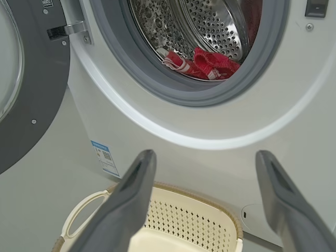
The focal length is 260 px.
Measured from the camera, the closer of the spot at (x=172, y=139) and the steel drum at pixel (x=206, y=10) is the spot at (x=172, y=139).
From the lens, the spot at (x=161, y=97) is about 18.0 inches away.
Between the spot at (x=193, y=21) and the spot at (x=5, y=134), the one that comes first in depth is the spot at (x=5, y=134).
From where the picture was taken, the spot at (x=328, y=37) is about 10.3 inches away.
